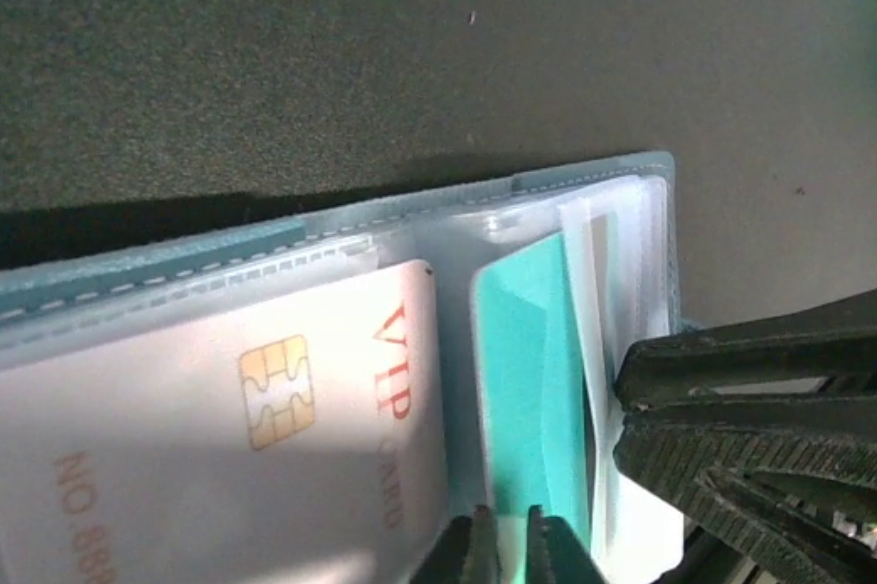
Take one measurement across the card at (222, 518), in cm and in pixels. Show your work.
Real size: about 5.2 cm
Endpoints: (8, 576), (443, 459)
Apparent size = sqrt((443 - 8)^2 + (576 - 459)^2) = 450 px
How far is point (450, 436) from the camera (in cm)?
9.7
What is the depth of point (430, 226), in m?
0.09
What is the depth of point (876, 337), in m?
0.12
